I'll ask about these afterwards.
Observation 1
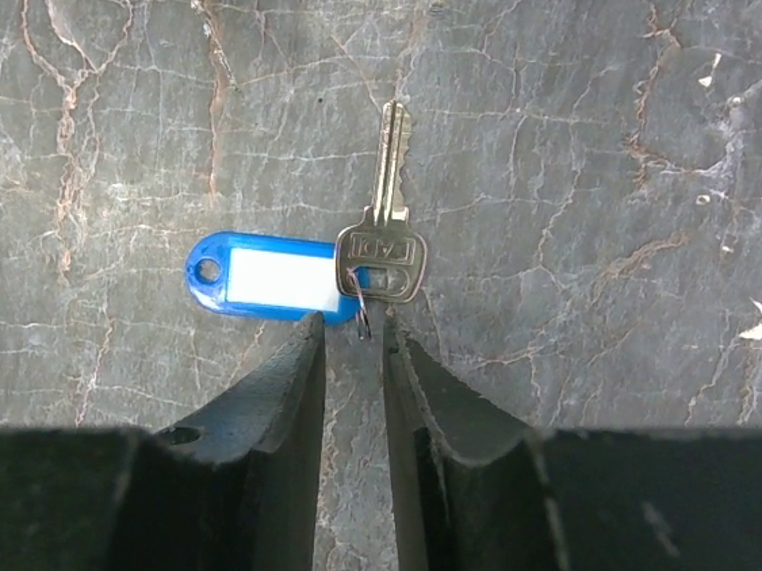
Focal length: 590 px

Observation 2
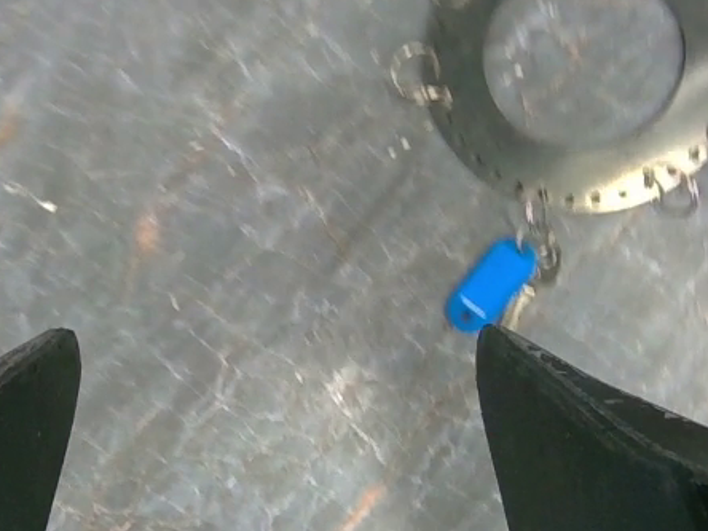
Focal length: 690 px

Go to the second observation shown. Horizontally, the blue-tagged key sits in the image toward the right.
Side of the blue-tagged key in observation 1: left.
